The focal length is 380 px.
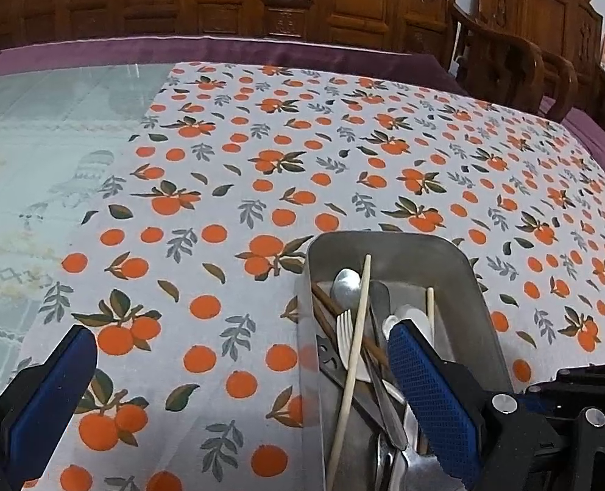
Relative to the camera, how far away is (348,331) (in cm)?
23.6

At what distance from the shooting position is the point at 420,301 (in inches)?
11.44

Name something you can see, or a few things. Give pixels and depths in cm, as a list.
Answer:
- metal tray (474, 288): 24.4 cm

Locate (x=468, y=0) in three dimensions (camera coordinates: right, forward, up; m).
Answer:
(0.670, 1.095, 0.890)

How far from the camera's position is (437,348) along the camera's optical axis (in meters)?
0.262

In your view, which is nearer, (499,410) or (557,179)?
(499,410)

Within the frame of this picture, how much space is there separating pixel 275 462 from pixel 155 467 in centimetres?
7.0

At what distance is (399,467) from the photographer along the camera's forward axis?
185 millimetres

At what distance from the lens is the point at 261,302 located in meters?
0.272

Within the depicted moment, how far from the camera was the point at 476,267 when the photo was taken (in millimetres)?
331

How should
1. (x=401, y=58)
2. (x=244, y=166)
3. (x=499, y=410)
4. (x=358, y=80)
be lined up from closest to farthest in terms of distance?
(x=499, y=410), (x=244, y=166), (x=358, y=80), (x=401, y=58)

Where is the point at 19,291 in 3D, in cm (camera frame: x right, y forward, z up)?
(-22.5, 23.8, -4.2)

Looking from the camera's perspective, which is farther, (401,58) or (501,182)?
(401,58)

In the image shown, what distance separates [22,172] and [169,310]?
272mm

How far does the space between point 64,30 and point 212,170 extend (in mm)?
1209

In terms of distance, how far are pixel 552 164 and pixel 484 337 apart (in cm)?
46.8

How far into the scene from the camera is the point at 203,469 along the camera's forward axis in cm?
18.4

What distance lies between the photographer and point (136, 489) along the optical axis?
16.5 cm
